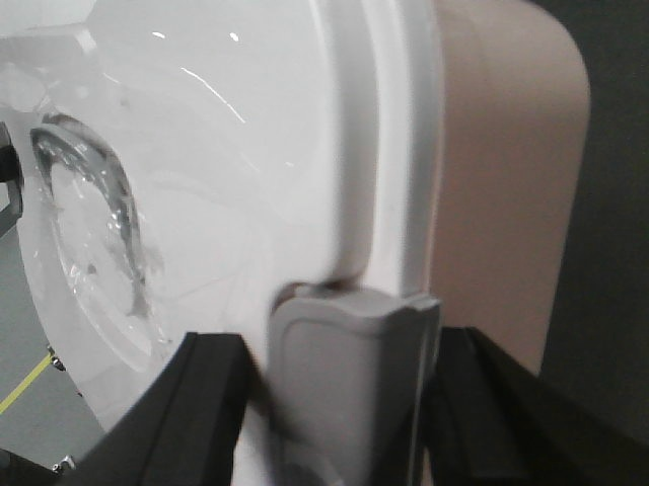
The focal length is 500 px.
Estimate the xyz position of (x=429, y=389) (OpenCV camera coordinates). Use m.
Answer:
(0.019, 0.030, 0.091)

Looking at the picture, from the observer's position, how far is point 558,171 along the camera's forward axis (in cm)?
10.7

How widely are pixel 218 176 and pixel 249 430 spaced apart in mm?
58

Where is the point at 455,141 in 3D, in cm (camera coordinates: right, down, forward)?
(2.3, -1.4, 8.6)

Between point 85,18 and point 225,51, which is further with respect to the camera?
point 85,18

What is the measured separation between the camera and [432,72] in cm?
8.0

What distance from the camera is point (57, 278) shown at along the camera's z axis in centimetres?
27.5

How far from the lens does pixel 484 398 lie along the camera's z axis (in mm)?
85

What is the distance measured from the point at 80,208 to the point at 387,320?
14.8 centimetres

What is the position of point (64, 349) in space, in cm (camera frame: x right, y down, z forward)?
(-15.2, 7.3, 29.7)

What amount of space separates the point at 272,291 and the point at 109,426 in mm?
198

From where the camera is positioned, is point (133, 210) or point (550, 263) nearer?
point (550, 263)

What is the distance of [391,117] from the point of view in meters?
0.082

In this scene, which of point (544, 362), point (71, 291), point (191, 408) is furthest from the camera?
point (544, 362)

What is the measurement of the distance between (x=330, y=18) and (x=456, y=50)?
22 mm

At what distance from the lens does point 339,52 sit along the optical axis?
79 millimetres

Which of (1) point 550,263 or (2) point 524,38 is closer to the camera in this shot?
(2) point 524,38

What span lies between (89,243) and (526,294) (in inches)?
6.35

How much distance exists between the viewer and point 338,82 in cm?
8.0

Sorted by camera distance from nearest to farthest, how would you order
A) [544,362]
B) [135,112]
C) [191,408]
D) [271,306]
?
[191,408]
[271,306]
[135,112]
[544,362]

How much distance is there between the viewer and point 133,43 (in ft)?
0.387

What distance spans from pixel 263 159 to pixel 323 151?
1.8 cm

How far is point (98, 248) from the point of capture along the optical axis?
0.190m
